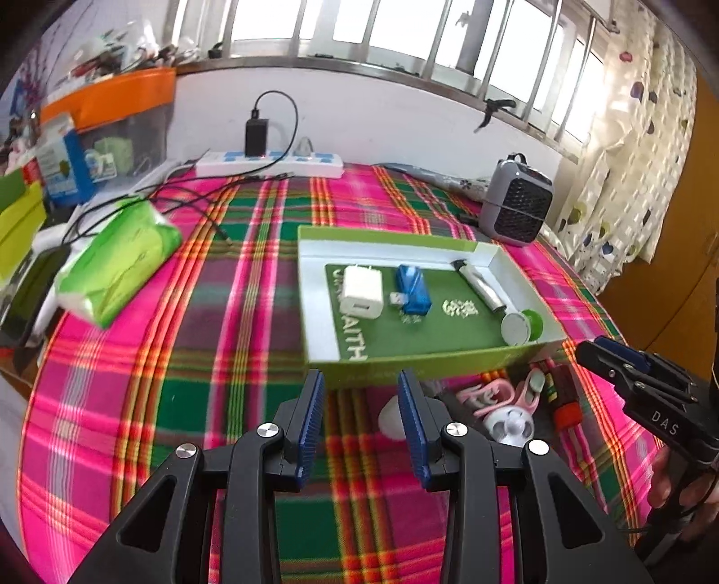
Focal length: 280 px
Guess how far pixel x=434, y=440 is from the lens.
7.3 cm.
Guess how far pixel x=122, y=349 is from the lens.
15.5 cm.
Guess how far pixel x=274, y=298 is from the lens.
22.5 cm.
Guess how far pixel x=326, y=172 is from the lens.
42.9 cm.
Guess how far pixel x=144, y=270 is from the lens.
19.4 cm.
Guess how far pixel x=348, y=67 is from the lens.
39.4 cm.
How far into the scene is pixel x=209, y=104, counting from the camera?
39.3 cm.
In three-dimensional space, how far apart are pixel x=144, y=270 and pixel x=274, y=298?
13.0 cm.
